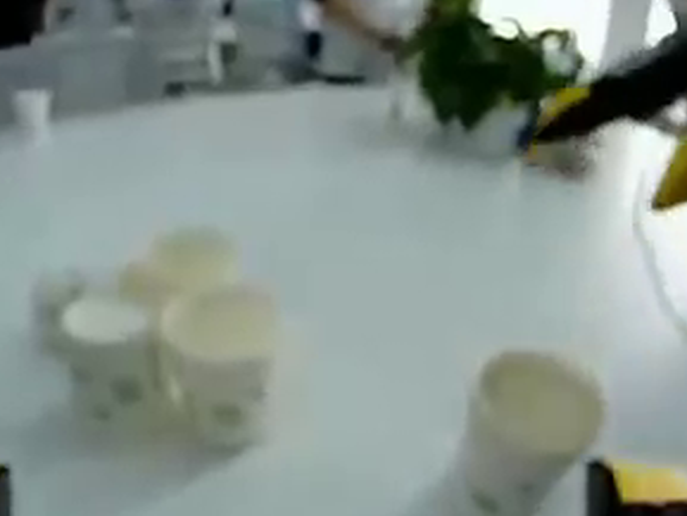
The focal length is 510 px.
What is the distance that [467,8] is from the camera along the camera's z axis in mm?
857

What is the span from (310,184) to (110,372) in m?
0.487

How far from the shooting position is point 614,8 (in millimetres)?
4420

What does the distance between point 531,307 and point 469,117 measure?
49.9 centimetres

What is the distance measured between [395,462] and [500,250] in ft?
1.163

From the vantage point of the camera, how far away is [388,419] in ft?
1.099

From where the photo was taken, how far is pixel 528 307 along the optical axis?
484mm

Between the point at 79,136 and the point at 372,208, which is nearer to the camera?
the point at 372,208

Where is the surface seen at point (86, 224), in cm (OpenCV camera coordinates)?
(-29.1, -3.8, 52.5)

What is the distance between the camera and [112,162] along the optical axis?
709mm

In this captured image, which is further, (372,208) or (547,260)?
(372,208)

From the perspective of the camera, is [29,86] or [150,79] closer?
[29,86]

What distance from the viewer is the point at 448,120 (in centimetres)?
97.4

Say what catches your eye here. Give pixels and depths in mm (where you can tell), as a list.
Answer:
- potted plant (478, 63): 812 mm
- lone paper cup (526, 431)
- cable (669, 305)

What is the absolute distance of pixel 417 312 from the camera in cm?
45.5

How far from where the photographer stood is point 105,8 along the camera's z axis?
4.153 m

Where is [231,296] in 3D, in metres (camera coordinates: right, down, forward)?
(-0.067, 0.023, 0.301)

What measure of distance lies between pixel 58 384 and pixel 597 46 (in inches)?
229.35
